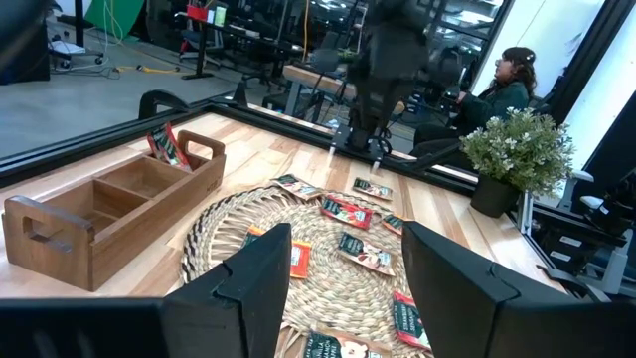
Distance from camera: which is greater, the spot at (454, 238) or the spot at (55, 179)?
the spot at (454, 238)
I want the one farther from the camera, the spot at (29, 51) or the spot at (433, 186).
the spot at (29, 51)
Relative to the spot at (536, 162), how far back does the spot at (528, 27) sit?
198.7 centimeters
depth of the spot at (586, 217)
74.0 centimeters
